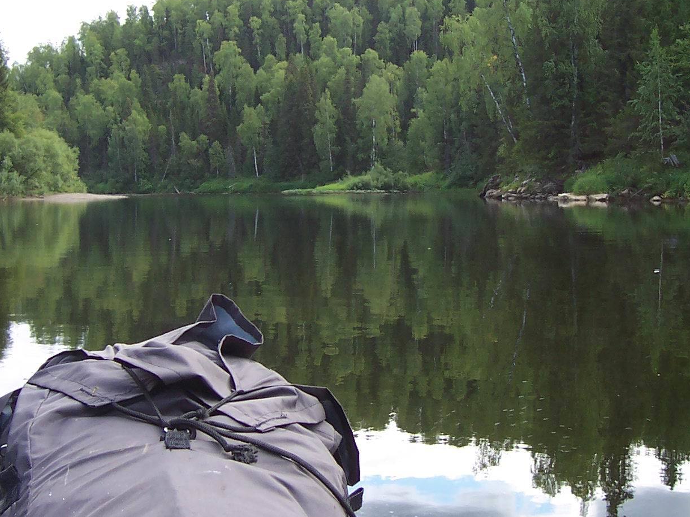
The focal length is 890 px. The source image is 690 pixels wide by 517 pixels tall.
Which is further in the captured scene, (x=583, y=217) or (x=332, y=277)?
(x=583, y=217)

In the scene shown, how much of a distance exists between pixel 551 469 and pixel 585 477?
21 cm

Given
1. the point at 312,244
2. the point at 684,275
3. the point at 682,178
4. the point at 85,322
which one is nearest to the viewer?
the point at 85,322

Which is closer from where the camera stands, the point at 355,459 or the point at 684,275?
the point at 355,459

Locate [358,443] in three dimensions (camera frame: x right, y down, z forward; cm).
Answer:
(9, 115, 556)

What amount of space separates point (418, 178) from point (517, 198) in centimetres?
2817

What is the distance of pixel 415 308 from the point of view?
10.5 meters

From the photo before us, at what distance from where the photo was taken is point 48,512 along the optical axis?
102 inches

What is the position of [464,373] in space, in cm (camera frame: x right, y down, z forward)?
(98, 94, 723)

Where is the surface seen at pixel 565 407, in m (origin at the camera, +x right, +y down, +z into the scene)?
(1.53, 1.04, 6.11)

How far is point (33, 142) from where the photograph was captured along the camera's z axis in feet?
164

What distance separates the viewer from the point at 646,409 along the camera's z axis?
19.8 ft

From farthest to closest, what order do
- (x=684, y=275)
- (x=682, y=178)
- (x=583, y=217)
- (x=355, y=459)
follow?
(x=682, y=178)
(x=583, y=217)
(x=684, y=275)
(x=355, y=459)

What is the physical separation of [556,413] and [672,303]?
16.2 ft

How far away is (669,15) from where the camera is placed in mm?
43668

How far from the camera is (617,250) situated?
16.2m

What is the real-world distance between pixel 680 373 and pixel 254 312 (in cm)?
488

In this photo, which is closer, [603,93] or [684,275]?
[684,275]

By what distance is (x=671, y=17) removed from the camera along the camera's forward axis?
43.9 meters

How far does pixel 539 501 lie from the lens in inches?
179

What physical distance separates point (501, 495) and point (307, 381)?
251 centimetres

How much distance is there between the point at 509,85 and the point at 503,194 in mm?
5957

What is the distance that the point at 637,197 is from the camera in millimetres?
39513
